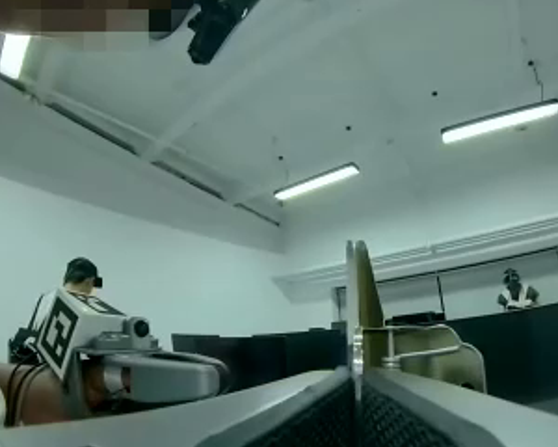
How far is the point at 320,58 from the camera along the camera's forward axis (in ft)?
7.937

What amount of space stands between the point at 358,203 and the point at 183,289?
113.88 inches

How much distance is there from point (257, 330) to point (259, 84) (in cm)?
343.3

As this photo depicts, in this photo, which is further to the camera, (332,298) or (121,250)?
(332,298)

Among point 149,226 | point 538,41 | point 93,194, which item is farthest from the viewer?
point 149,226

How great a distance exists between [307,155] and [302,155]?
0.258 feet

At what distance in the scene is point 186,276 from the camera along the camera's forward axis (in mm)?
3788

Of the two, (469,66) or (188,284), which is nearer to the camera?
(469,66)

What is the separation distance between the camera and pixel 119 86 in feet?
9.204

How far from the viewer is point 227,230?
4.588m

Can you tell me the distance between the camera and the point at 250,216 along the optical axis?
5.058 metres

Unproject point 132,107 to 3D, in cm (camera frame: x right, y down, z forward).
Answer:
(-169.6, -129.5, 308.1)

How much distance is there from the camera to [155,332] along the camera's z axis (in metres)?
3.209

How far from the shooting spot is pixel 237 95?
2.956 metres

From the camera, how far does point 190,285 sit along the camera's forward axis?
3770 millimetres

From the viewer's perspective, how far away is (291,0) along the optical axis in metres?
1.906

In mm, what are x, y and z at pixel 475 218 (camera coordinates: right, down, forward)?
(2583, -81, 3144)

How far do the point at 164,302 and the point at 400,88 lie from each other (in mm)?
3650

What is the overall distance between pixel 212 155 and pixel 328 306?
297.8 centimetres

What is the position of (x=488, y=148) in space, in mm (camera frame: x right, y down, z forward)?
(2751, -1071, 3039)

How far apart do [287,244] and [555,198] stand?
4420mm

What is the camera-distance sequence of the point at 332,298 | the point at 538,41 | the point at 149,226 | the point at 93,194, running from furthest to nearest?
the point at 332,298 > the point at 149,226 > the point at 93,194 > the point at 538,41
